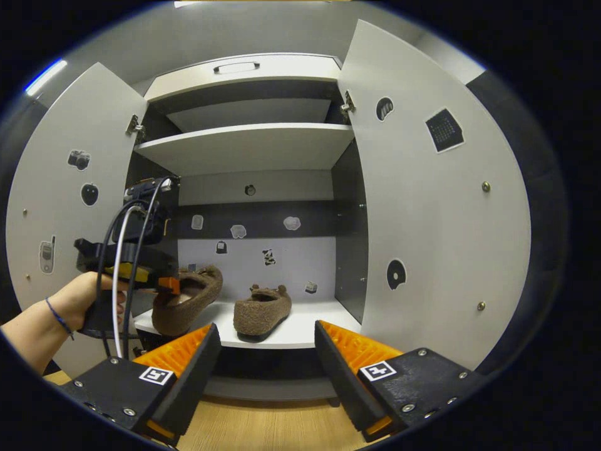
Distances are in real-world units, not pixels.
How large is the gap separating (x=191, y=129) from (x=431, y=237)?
72.5 cm

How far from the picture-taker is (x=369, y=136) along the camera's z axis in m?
0.29

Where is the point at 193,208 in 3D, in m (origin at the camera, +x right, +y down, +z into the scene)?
(-0.343, -0.064, 0.580)

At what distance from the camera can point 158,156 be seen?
1.286 feet

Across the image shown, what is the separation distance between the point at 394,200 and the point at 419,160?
3.13 inches

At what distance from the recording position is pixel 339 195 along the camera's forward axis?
56.7 cm

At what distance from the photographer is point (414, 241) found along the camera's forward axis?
8.18 inches

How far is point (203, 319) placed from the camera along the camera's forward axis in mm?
394

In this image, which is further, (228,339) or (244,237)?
(244,237)

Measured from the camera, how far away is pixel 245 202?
603 mm

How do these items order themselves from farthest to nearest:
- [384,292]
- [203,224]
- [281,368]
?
[203,224] > [281,368] > [384,292]

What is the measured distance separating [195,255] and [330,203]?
473 millimetres

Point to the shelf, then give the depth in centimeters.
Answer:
[294,337], 33.3 centimeters

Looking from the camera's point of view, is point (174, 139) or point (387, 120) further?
point (174, 139)

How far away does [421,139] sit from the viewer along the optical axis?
0.17m

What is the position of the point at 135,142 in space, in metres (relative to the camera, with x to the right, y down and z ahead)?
(-0.378, -0.236, 0.315)

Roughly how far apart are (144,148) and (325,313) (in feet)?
2.12

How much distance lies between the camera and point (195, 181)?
0.58 metres
